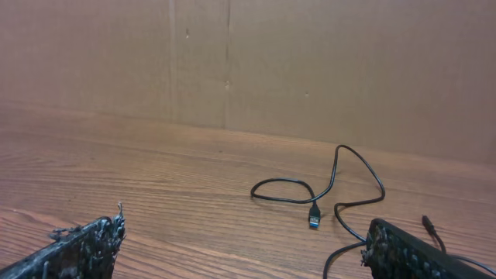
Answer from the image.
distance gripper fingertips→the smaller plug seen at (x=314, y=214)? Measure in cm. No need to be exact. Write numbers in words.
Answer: thirty centimetres
